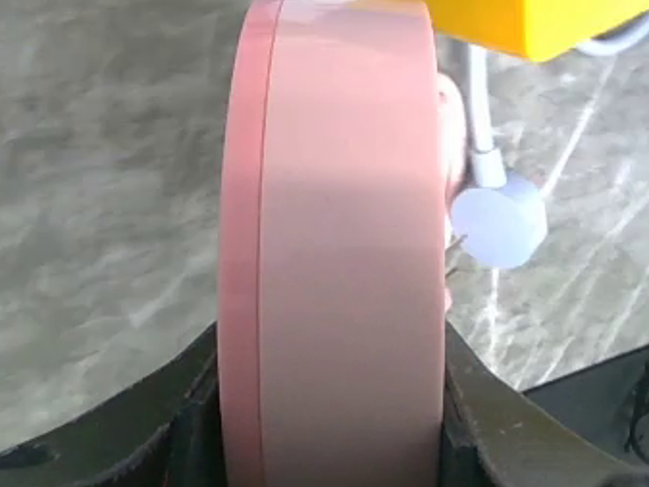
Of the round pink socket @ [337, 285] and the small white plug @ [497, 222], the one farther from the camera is the small white plug.
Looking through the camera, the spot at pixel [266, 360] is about 95 mm away.
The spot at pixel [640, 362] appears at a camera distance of 463 mm.
